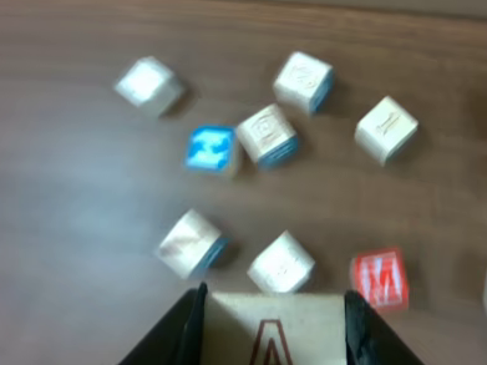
Should a gripper that must stay clear of the red-faced cube at column 379, row 268 avoid moving left from the pale cube at column 148, row 86, as seen by the camera? no
Measuring horizontal pixel position from the image's left edge, is the red-faced cube at column 379, row 268 nearer to that edge than the pale cube at column 148, row 86? no
